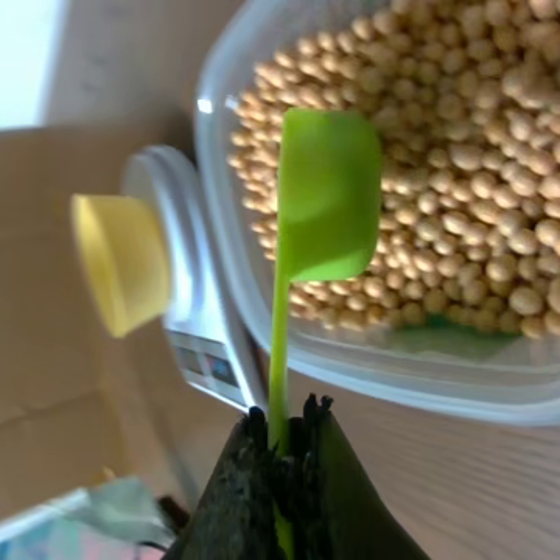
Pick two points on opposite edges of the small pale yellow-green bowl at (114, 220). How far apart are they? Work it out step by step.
Physical size ≈ 9.9 cm
Opposite edges: (108, 196), (140, 324)
Size in the image = √((140 - 108)² + (324 - 196)²) = 132 px
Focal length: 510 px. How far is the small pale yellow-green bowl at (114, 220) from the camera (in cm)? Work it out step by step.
Distance from the camera = focal length × physical size / size in the image = 510 × 9.9 / 132 = 38.2 cm
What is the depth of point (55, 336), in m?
1.112
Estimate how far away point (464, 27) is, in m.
0.122
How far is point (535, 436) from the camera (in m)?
0.186
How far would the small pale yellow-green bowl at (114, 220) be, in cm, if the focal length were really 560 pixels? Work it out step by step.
Distance from the camera = focal length × physical size / size in the image = 560 × 9.9 / 132 = 42.0 cm
